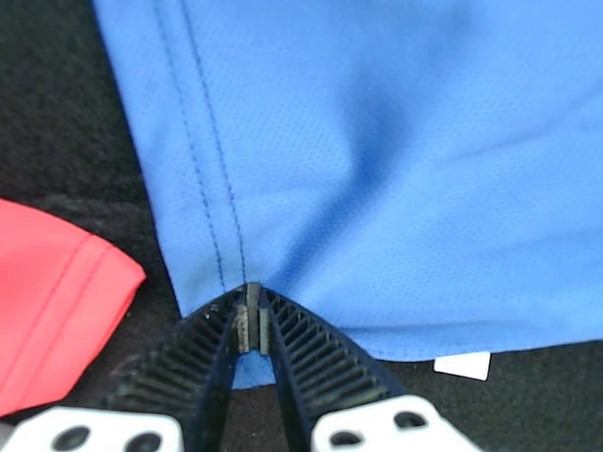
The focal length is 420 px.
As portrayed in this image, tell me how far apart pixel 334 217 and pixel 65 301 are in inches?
3.07

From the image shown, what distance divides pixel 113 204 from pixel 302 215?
2.10 inches

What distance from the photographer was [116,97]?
0.111 meters

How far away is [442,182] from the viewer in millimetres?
113

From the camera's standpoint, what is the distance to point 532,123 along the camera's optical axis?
0.111 metres

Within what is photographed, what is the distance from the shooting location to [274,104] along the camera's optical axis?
0.113 metres

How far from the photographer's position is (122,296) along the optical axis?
0.390ft

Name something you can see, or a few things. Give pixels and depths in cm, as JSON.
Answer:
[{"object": "blue shirt", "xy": [396, 169], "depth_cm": 10.8}]

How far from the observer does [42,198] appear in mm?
120

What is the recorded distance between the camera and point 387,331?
12.9 cm

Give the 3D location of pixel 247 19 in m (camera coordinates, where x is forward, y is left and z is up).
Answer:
(0.106, 0.013, 0.051)

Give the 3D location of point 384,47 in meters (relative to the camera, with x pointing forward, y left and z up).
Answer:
(0.105, -0.021, 0.044)

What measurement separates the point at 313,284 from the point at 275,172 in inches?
1.32

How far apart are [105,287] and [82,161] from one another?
0.116 ft

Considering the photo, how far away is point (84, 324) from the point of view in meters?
0.120
